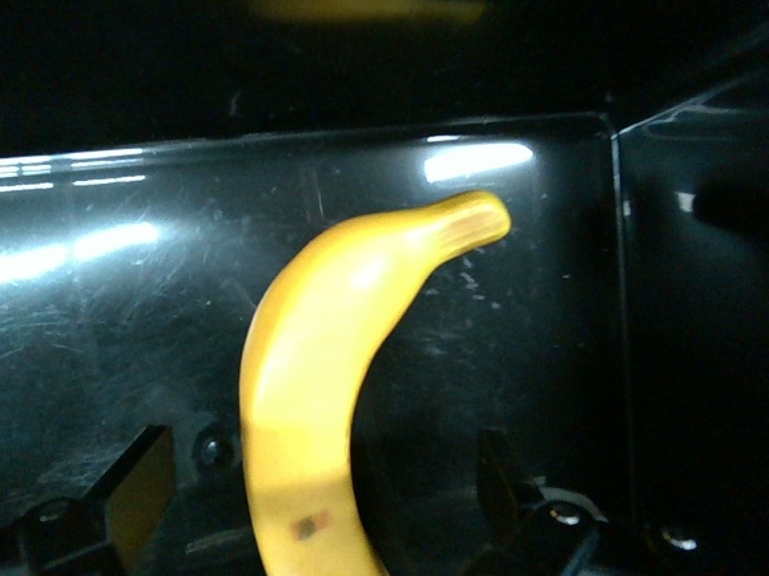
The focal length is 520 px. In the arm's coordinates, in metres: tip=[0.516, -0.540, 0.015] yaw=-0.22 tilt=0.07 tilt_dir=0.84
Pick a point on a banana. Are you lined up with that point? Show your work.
Banana: pixel (315, 391)
Going straight down, the gripper lands at: (325, 457)
Gap right in the picture ~ -0.002 m
Gap up in the picture ~ 0.026 m
Picture right, in the arm's axes = (cos(yaw), sin(yaw)) = (cos(-0.22), sin(-0.22)) = (0.976, -0.218)
Picture up, in the arm's axes = (-sin(yaw), cos(yaw)) = (0.218, 0.976)
Move = gap right * picture right + gap up * picture up = -0.002 * (0.976, -0.218) + 0.026 * (0.218, 0.976) = (0.004, 0.026) m
Goal = tip + move = (0.516, -0.540) + (0.004, 0.026) = (0.520, -0.514) m
Length of the move = sqrt(0.004**2 + 0.026**2) = 0.026 m
Lined up (within 0.02 m)? 0.026 >= 0.02, so no
